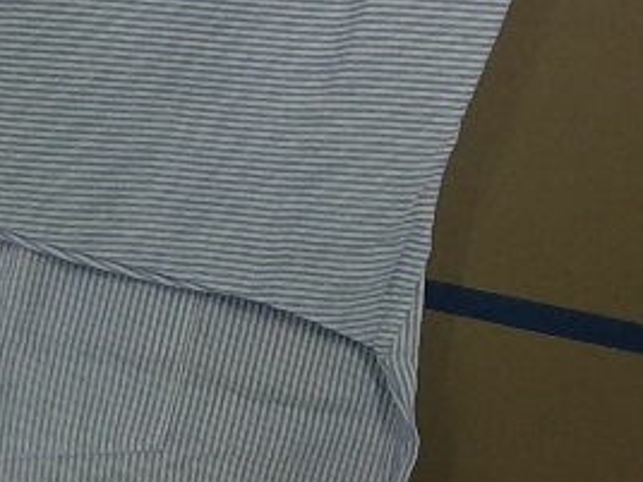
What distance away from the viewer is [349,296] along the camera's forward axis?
371 millimetres

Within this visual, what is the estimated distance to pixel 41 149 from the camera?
0.359 m

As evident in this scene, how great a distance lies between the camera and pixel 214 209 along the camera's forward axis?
0.366 metres

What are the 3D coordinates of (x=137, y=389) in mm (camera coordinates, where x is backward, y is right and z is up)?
(-370, -61, -49)

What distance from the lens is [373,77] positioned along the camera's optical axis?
1.191 feet

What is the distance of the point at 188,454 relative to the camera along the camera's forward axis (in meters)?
0.372

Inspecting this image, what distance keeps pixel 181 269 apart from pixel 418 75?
0.101m

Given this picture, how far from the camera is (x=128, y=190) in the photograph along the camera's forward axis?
1.192ft

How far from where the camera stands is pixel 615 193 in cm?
38.3

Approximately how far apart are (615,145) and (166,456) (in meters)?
0.182

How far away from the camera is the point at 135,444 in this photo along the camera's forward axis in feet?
1.216

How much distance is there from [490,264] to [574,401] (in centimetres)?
5.4

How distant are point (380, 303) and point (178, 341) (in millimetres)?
68

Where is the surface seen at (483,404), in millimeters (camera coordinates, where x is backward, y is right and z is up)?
(-388, 54, -54)

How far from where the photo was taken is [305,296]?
1.214ft

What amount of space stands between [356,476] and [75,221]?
0.125 metres

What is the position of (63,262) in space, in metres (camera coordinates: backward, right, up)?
(-0.362, -0.085, -0.007)

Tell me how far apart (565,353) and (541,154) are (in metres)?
0.067
